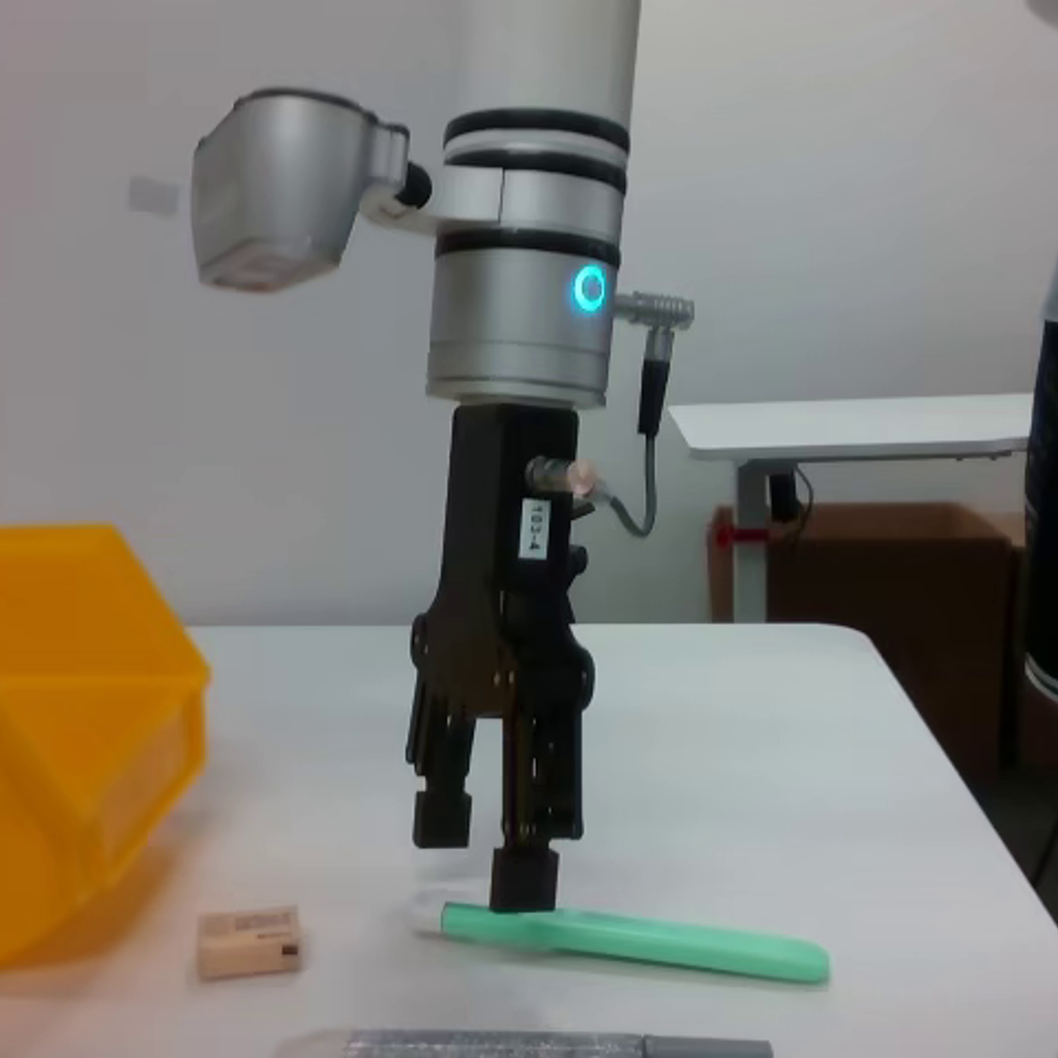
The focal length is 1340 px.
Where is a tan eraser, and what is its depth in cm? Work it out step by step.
Position in the image: (241, 942)
Edges: (199, 948), (300, 937)
Apparent size = sqrt((300 - 199)**2 + (948 - 937)**2) = 102 px
Physical size ~ 3.1 cm
Distance from the camera = focal length * physical size / apparent size = 1340 * 3.1 / 102 = 40.7 cm
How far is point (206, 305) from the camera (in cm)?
81.6
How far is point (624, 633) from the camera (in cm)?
77.4
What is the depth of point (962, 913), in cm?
44.2
